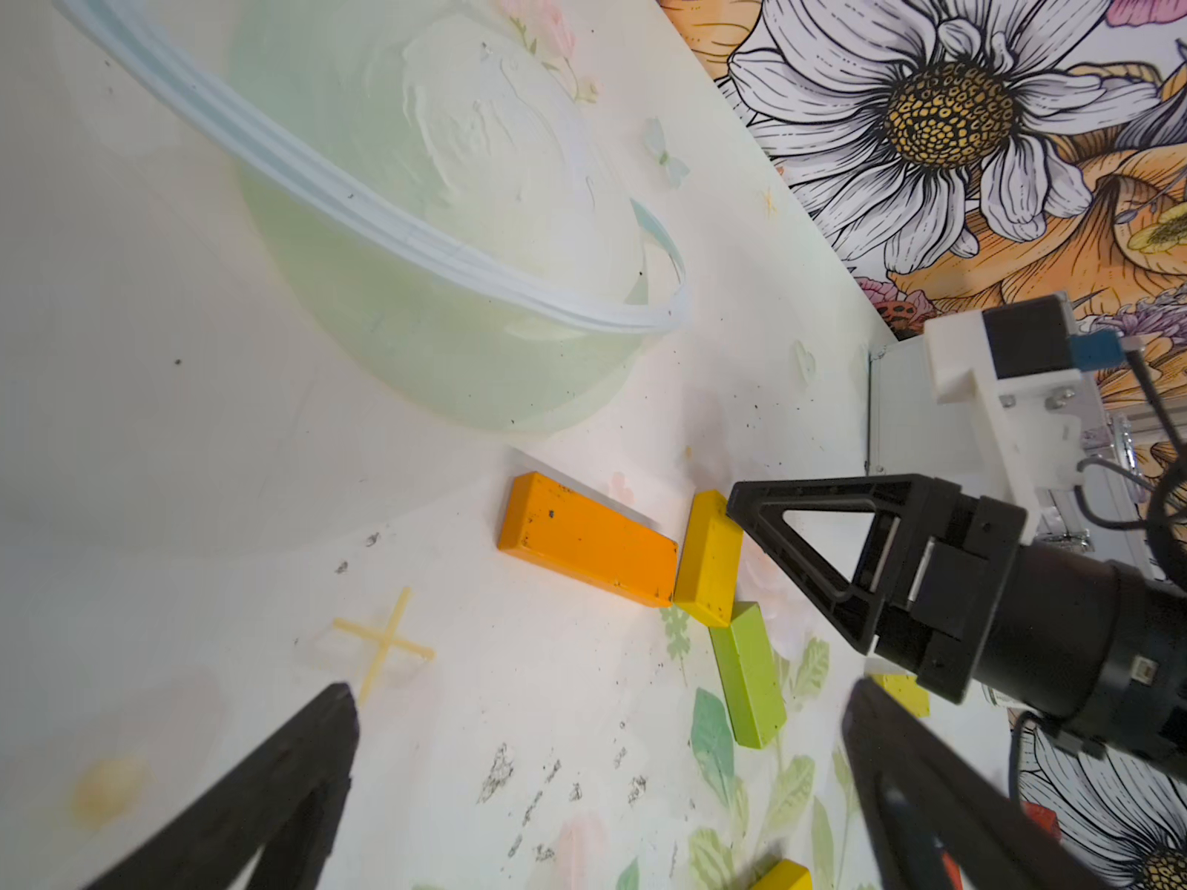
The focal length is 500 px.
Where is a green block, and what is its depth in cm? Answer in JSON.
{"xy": [738, 641], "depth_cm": 25.3}
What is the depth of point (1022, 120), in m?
0.40
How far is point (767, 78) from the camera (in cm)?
40.4
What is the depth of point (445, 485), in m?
0.18
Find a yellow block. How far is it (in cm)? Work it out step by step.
Location: (708, 569)
Edge pixels: (699, 621), (722, 495)
Span in pixels = √((722 - 699)² + (621 - 495)²) = 128 px
Real span ≈ 6.2 cm
Distance from the camera = focal length · real span / span in pixels = 500 · 6.2 / 128 = 24.2 cm
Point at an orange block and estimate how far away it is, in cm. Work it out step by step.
Location: (565, 532)
Edge pixels: (578, 579), (605, 507)
Span in pixels = √((605 - 578)² + (579 - 507)²) = 77 px
Real span ≈ 2.9 cm
Distance from the camera = focal length · real span / span in pixels = 500 · 2.9 / 77 = 18.8 cm
